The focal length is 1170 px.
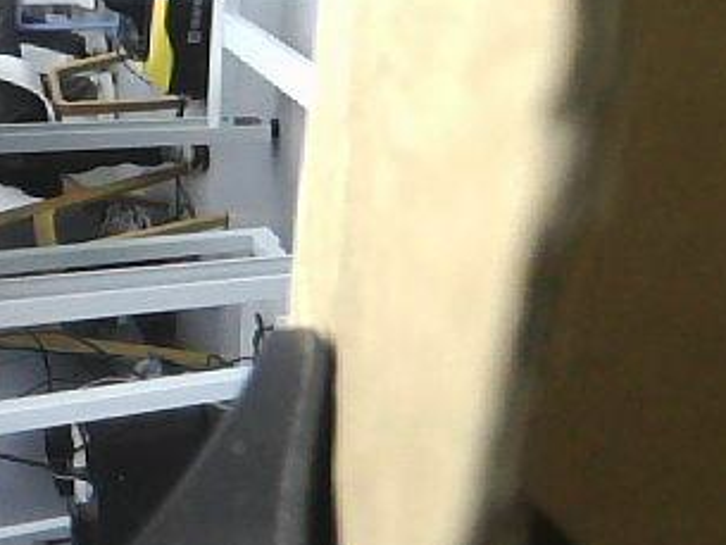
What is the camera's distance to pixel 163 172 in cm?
373.5

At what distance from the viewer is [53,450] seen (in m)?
2.396

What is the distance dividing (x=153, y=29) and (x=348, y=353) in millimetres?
3622

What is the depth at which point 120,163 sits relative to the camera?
3.749 metres

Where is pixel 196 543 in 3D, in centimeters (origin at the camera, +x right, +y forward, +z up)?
(-1.1, 8.2, -1.8)

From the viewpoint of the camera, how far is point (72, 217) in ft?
11.965

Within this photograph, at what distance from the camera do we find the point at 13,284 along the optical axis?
198.1cm

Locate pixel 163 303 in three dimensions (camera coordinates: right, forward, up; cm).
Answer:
(-34.6, 205.7, -5.3)

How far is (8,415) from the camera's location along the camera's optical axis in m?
1.943

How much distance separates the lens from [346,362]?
4.06 inches

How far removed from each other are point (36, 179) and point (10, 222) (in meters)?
0.207

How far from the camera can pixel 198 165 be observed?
12.323 feet

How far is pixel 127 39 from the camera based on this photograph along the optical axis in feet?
12.660

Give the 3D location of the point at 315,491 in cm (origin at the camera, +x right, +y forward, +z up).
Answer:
(-0.4, 9.3, -1.6)
